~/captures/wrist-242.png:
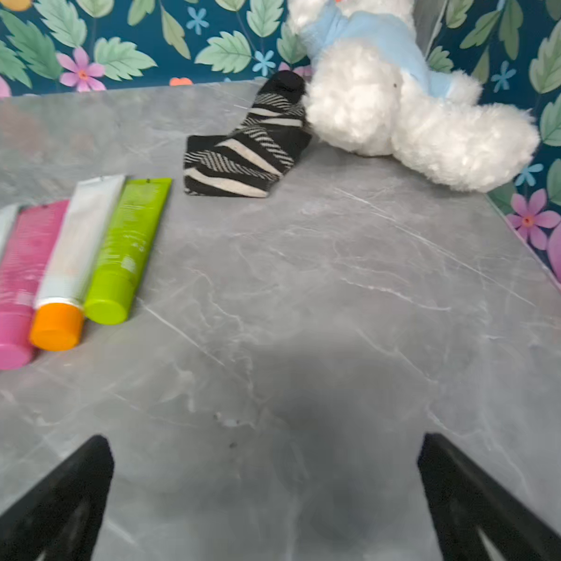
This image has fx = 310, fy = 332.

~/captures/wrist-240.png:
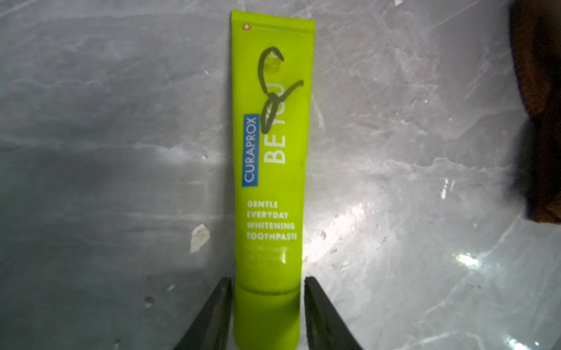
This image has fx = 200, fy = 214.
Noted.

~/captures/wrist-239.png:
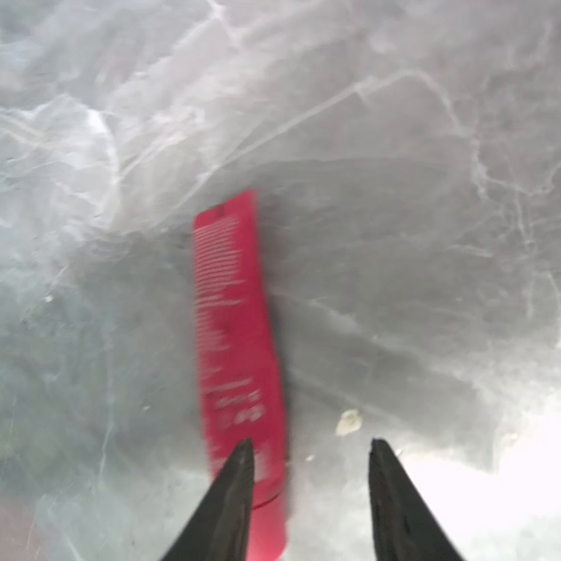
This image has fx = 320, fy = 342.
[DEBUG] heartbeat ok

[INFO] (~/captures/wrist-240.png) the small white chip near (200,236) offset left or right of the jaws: 0.04 m to the left
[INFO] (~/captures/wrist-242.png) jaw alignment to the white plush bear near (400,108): 0.12 m to the right, 0.09 m up
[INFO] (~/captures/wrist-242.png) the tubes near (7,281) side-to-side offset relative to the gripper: 0.19 m to the left
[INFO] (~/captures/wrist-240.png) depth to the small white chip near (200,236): 0.10 m
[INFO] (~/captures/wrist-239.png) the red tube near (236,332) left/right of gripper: left
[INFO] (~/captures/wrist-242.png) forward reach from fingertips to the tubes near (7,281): 0.15 m
